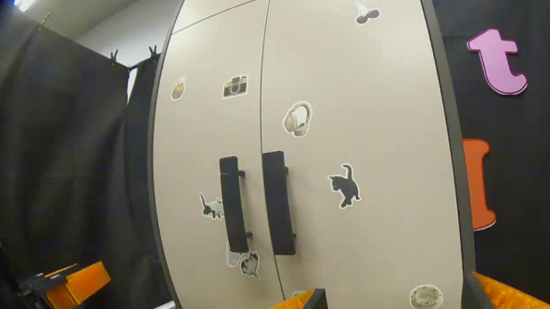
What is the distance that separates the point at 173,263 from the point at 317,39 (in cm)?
50.3

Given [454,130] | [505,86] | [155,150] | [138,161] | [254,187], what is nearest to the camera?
[454,130]

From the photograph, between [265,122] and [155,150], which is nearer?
[265,122]

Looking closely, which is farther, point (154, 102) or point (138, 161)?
point (138, 161)

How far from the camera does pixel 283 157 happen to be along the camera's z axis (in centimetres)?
38.7

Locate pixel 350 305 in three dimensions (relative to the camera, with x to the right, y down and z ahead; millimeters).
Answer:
(88, 241, 340)

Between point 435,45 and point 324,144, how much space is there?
0.227 metres

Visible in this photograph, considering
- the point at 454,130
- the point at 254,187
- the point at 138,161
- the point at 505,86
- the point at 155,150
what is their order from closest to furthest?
the point at 454,130
the point at 254,187
the point at 155,150
the point at 505,86
the point at 138,161

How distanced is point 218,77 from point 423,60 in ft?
1.122

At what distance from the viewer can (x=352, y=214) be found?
1.159 feet

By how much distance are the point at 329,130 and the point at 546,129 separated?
78.6cm

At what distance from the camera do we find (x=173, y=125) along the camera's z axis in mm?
525

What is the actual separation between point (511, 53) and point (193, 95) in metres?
0.990

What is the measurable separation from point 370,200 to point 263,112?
0.707 feet

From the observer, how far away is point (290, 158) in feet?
1.323

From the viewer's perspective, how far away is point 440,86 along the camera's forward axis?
321mm

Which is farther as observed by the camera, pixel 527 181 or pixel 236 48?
pixel 527 181

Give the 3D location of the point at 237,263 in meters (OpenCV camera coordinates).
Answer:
(-0.072, 0.190, 0.426)

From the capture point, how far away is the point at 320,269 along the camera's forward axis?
0.365 meters

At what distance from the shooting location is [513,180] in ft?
2.090

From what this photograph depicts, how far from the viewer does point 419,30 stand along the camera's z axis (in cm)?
34.6

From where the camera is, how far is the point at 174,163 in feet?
1.671

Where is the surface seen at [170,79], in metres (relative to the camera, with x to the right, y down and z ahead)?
(-0.230, -0.171, 0.557)
